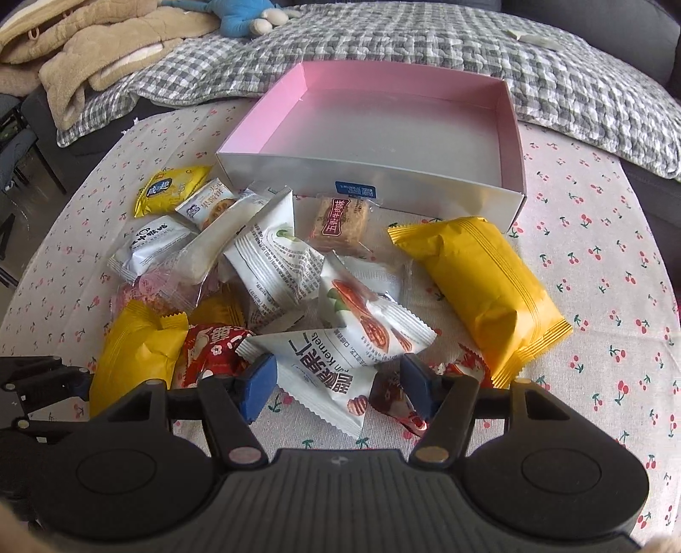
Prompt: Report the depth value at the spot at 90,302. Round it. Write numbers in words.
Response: twenty-five centimetres

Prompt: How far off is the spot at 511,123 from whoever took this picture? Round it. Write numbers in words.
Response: twenty-three centimetres

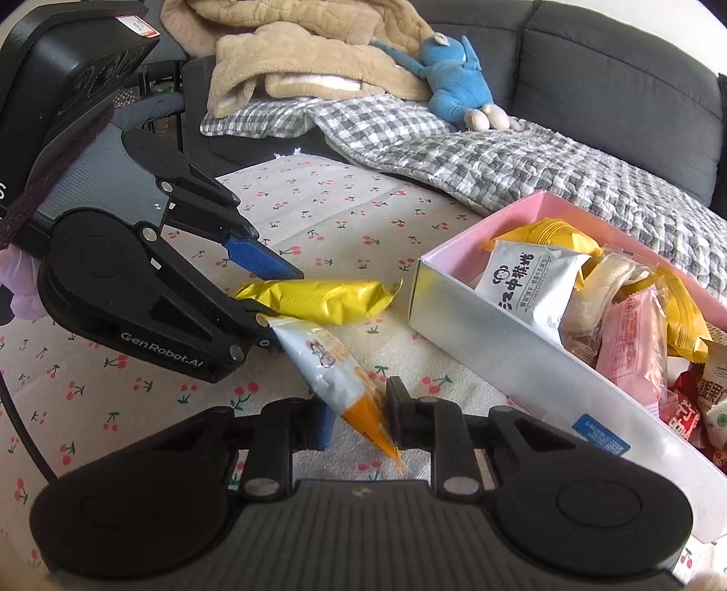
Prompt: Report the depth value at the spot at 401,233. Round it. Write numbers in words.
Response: twenty-nine centimetres

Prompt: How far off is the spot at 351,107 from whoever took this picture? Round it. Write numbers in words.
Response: forty-six centimetres

